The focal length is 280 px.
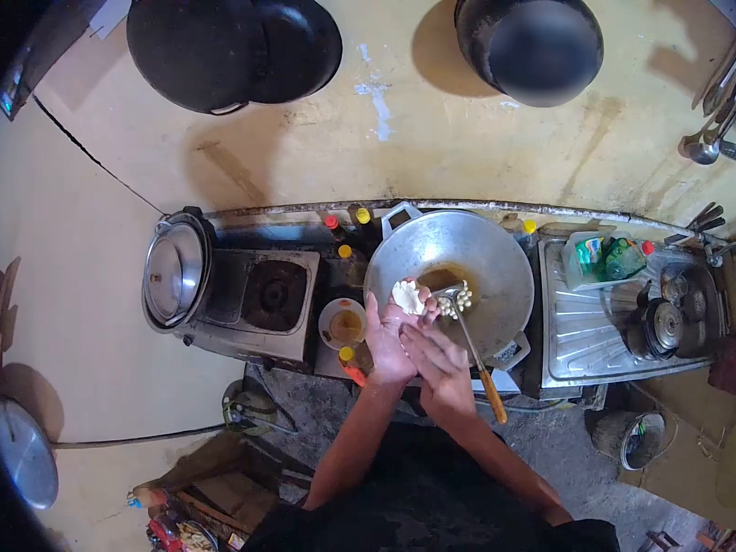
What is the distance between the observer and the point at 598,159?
0.399 metres

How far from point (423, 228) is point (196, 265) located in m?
0.685

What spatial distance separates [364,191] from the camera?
2.272 ft

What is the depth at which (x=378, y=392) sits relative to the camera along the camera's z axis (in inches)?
14.34

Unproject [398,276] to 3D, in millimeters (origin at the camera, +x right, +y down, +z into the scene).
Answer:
(77, 1, 726)

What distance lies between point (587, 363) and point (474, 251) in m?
0.447

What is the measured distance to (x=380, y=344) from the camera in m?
0.368

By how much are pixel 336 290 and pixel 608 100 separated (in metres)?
0.850

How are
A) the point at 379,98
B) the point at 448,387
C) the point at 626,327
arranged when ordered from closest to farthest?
the point at 448,387 → the point at 379,98 → the point at 626,327

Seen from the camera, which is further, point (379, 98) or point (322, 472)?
point (379, 98)

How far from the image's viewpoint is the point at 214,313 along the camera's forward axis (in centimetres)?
87.1

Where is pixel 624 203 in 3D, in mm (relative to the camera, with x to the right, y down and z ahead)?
(648, -191, 481)

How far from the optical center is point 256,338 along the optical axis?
0.813 m

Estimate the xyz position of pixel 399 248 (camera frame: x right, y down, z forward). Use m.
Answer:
(0.078, -0.070, 0.705)

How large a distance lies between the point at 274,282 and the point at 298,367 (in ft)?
0.888

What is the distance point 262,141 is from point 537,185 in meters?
0.631

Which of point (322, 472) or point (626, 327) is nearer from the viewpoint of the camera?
point (322, 472)

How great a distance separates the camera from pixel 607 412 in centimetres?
92.9

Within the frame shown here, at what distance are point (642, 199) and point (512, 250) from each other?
1.325ft

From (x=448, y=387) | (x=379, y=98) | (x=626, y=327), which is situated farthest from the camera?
(x=626, y=327)

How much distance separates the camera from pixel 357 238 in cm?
77.1

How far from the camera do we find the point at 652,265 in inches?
22.28

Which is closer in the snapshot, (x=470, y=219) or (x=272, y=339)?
(x=470, y=219)
